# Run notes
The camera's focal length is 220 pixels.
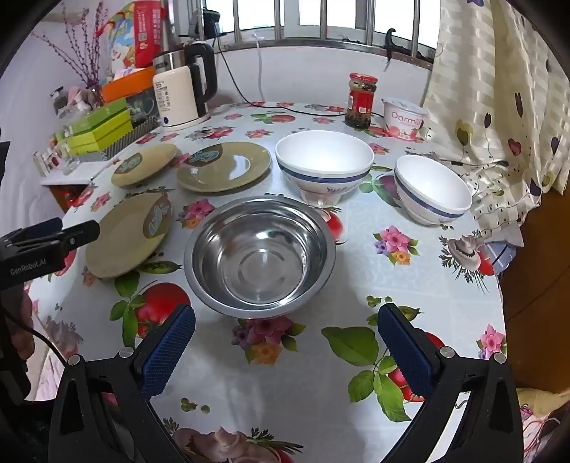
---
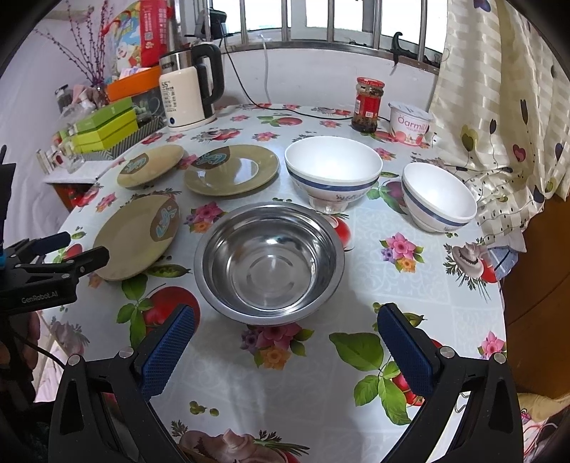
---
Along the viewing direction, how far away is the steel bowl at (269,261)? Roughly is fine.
9 in
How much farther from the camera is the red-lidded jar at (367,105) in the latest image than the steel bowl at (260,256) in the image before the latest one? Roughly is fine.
7 in
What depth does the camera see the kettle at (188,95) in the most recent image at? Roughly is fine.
17 in
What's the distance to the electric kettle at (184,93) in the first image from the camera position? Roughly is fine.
17 in
